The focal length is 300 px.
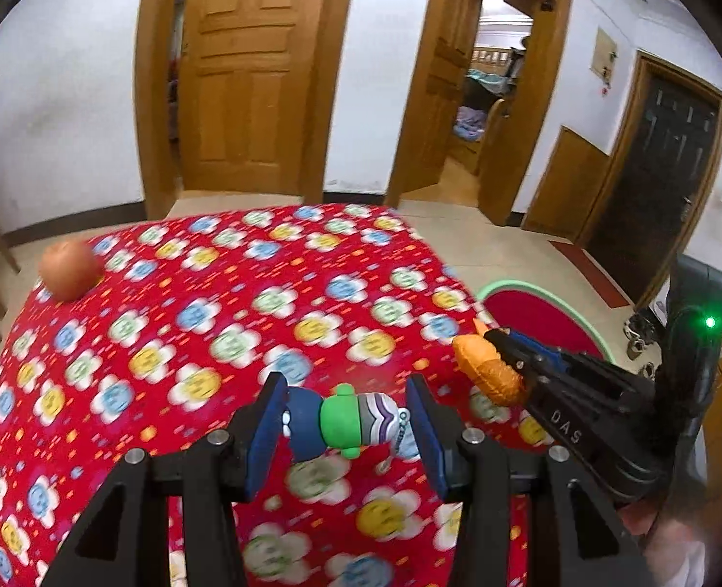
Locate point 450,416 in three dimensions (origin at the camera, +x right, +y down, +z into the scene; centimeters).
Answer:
(2.8, 3.7, 8.3)

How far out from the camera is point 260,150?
4.894ft

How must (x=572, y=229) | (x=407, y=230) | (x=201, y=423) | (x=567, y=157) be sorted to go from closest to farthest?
(x=201, y=423) → (x=407, y=230) → (x=567, y=157) → (x=572, y=229)

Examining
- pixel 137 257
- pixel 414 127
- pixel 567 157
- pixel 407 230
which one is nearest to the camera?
pixel 137 257

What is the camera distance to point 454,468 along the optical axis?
6.4 cm

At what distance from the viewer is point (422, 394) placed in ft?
0.31

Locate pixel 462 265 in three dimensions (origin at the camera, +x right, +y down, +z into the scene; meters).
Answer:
(0.514, -0.141, 1.445)

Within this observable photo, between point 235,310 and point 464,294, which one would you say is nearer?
point 235,310

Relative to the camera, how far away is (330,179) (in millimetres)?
1480

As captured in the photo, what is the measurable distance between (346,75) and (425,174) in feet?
3.73

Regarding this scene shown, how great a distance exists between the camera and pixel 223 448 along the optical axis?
0.209ft

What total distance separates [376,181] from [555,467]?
1.63 m

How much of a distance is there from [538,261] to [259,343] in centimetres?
192.3

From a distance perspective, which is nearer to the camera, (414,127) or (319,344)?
(319,344)

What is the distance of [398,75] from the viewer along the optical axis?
1157mm

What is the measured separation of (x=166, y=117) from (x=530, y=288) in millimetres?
1774

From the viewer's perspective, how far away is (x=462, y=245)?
1604mm

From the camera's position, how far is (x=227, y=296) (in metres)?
0.26

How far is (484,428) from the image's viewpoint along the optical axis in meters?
0.20

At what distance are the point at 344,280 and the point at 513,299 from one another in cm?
27.1

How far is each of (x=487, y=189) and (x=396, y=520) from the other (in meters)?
2.31

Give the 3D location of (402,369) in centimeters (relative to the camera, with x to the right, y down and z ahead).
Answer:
(3.4, 6.1, 23.4)

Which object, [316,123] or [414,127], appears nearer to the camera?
[316,123]
